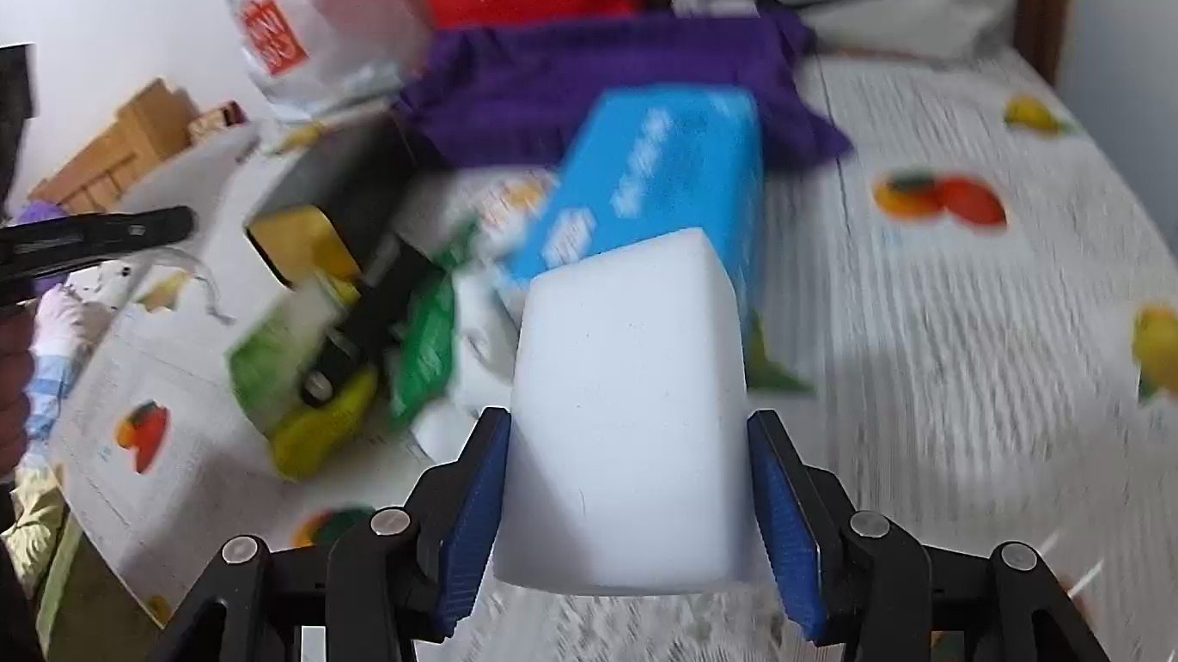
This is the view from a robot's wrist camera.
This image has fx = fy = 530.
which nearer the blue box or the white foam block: white foam block
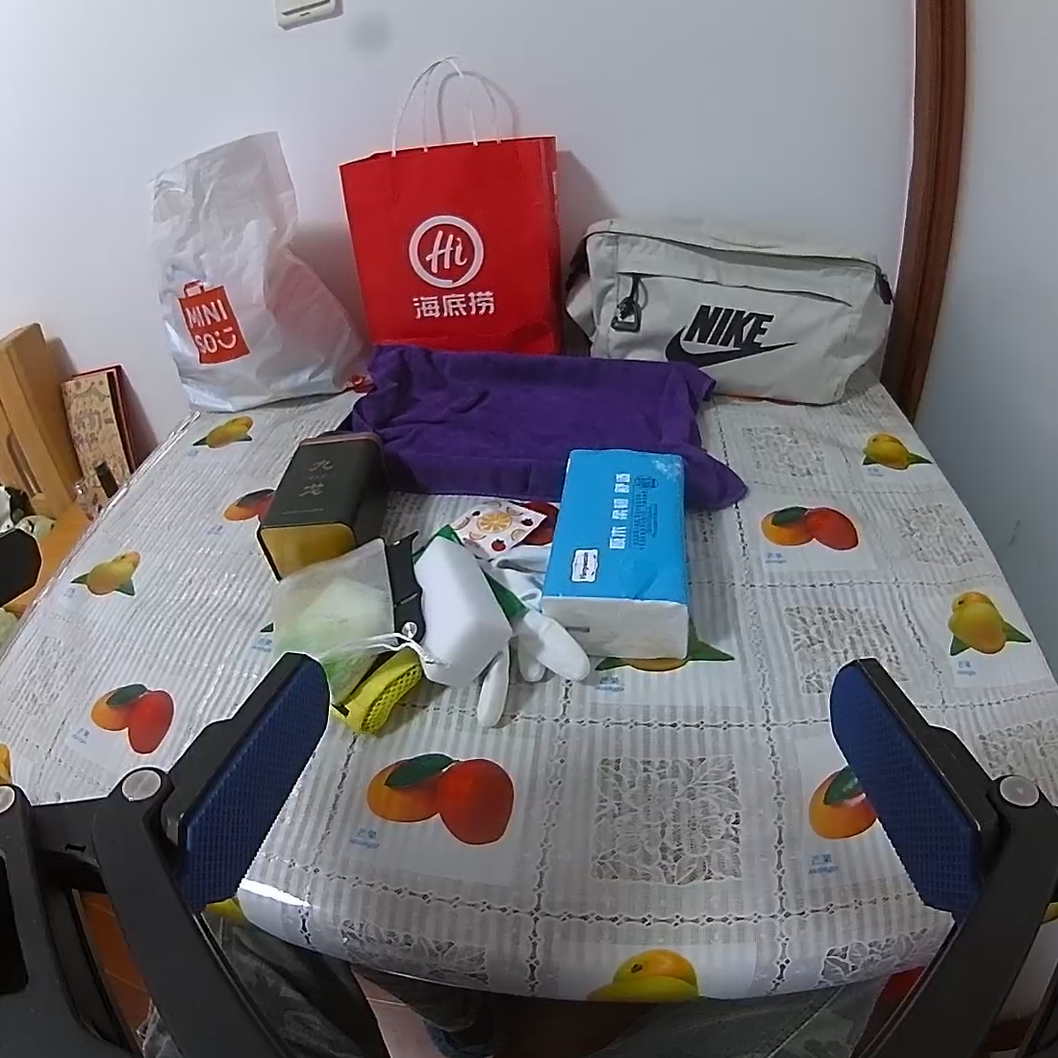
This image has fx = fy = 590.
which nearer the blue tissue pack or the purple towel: blue tissue pack
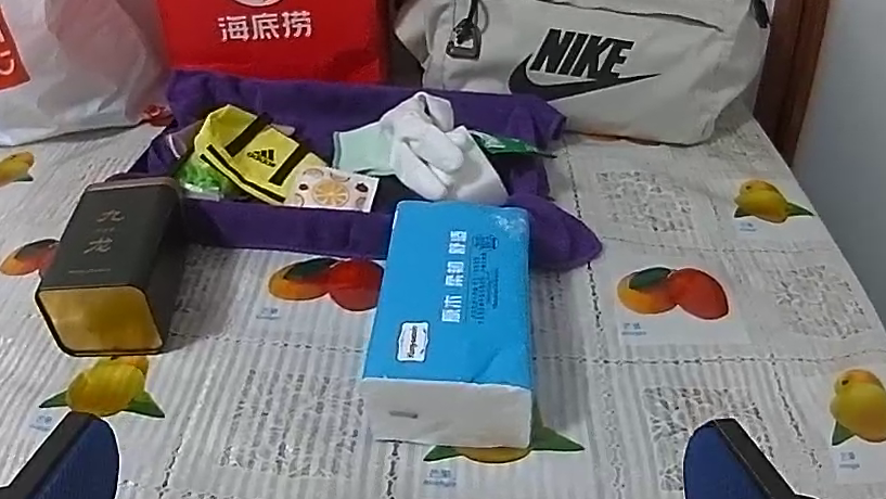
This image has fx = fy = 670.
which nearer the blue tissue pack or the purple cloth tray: blue tissue pack
